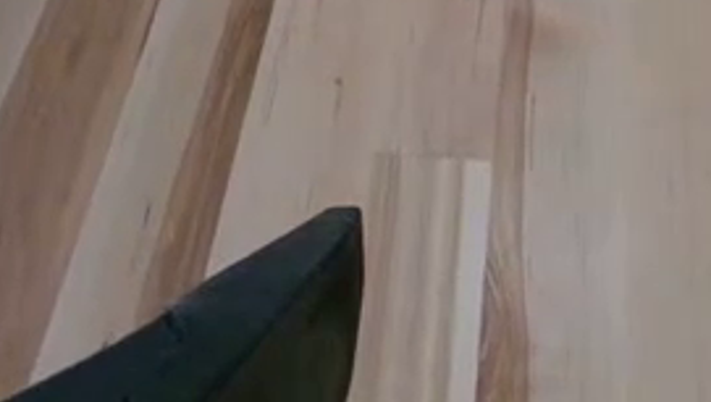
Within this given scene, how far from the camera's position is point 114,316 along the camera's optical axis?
0.283 m

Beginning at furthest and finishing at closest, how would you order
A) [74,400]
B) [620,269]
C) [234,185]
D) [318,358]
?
[234,185] → [620,269] → [318,358] → [74,400]

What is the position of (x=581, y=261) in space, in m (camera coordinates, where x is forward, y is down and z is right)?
(0.266, 0.019, 0.072)

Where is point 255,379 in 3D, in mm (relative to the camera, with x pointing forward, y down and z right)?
(71, 14, -7)

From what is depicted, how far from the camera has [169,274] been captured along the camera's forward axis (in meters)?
0.286

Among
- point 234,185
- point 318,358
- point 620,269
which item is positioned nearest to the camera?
point 318,358

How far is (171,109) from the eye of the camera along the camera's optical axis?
0.314 metres

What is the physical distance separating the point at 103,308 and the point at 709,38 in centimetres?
22.6

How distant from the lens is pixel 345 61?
0.312m

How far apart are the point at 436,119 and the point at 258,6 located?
0.086 meters

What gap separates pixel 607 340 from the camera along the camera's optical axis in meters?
0.254

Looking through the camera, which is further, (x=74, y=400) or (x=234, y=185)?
(x=234, y=185)

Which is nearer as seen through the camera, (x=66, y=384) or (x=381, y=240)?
(x=66, y=384)

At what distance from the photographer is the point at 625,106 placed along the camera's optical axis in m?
0.287

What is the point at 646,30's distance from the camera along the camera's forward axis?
0.981 feet

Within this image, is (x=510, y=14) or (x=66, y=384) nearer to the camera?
(x=66, y=384)

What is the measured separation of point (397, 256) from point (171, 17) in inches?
5.21

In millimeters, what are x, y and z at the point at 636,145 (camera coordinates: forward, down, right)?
(280, -18, 96)

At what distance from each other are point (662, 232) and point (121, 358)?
0.227m

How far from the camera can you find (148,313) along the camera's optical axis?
282 millimetres

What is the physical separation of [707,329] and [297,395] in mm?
203

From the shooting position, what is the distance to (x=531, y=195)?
0.914 feet

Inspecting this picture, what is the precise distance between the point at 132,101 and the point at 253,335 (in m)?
0.258
